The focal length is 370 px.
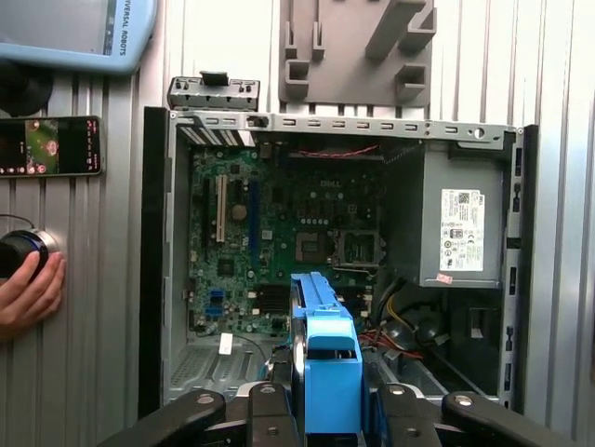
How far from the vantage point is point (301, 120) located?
1.074 feet

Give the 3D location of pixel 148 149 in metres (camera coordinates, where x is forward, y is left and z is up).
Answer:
(0.321, 0.131, 0.069)

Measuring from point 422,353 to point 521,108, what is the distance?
365 mm

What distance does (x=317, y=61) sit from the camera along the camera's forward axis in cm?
49.2

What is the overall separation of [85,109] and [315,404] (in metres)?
0.510

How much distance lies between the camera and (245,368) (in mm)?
422

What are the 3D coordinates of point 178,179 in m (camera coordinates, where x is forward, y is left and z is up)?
(0.438, 0.141, 0.058)

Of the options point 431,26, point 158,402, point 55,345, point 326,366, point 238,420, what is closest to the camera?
point 238,420

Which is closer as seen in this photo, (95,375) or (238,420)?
(238,420)

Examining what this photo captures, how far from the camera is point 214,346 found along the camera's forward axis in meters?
0.482

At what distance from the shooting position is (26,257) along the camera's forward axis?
44.9cm

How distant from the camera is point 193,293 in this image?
1.567ft

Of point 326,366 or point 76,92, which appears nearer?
point 326,366

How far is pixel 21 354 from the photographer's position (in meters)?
0.491

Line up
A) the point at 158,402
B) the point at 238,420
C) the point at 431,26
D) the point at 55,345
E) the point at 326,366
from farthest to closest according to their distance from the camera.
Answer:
the point at 55,345, the point at 431,26, the point at 158,402, the point at 326,366, the point at 238,420

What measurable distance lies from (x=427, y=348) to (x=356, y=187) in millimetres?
236

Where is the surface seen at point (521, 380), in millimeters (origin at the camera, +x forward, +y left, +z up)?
(346, -212, -144)

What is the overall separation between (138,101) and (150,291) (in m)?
0.293

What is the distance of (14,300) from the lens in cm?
44.0

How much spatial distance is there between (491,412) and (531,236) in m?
0.294

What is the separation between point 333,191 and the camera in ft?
1.589

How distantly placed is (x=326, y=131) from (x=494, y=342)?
0.257 m

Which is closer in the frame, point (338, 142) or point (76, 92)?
point (338, 142)
